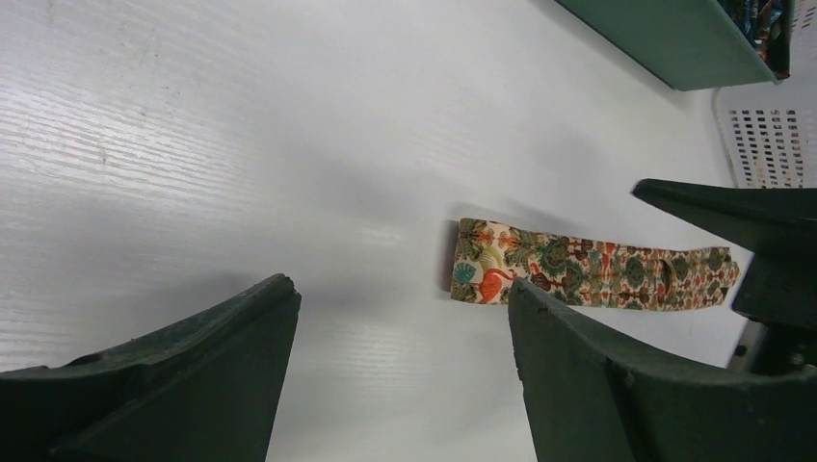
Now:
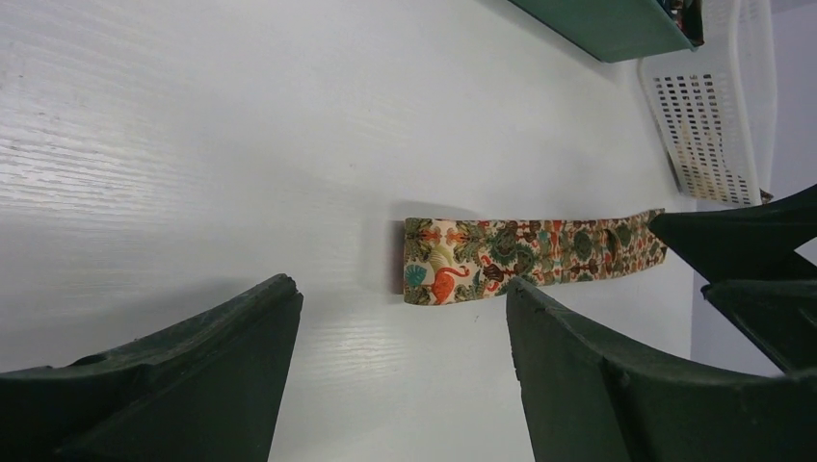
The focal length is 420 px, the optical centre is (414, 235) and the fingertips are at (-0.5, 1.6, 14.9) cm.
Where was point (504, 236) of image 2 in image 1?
[555, 246]
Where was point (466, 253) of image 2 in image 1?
[516, 258]
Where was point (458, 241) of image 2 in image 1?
[509, 244]
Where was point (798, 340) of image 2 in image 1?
out of view
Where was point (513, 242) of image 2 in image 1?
[564, 256]
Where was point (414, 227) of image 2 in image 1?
[468, 227]
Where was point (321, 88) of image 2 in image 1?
[395, 88]
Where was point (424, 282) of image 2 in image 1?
[472, 280]
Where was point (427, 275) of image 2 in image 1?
[476, 274]
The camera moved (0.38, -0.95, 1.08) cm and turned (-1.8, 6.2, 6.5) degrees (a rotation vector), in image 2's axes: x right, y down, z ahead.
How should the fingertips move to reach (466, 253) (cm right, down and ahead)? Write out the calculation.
In image 1: (516, 258)
Lens distortion: small
Without the rotation = (516, 258) rotated by (1.8, -6.2, -6.5) degrees = (470, 236)
Parallax in y = 236 − 253 = -17 px
Pixels from centre = 236 − 235 = 1 px
Depth = (focal length × move down − pixels from centre × move ahead) ÷ parallax = (420 × (-0.95) − 1 × 1.08) ÷ (-17) = (-399 − 1.08) ÷ (-17) = -400.08 ÷ (-17) = 23.5 cm
Right of the camera = (x − centre x) × depth ÷ focal length = (466 − 414) × 23.5 ÷ 420 = 2.9 cm
Down from the camera = (y − centre y) × depth ÷ focal length = (253 − 235) × 23.5 ÷ 420 = 1.0 cm
Offset = (right, down, depth) − fingertips = (2.9, 1.0, 23.5) − (-0.5, 1.6, 14.9) = (3.4, -0.6, 8.6) cm
Between the fingers? no
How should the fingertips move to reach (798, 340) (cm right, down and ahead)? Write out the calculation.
In image 1: out of view, so can't triangulate
Depth ≈ 20.0 cm
Right of the camera ≈ 18.6 cm
Down from the camera ≈ 5.0 cm
Offset = (right, down, depth) − fingertips = (18.6, 5.0, 20.0) − (-0.5, 1.6, 14.9) = (19.1, 3.4, 5.1) cm
Between the fingers? no
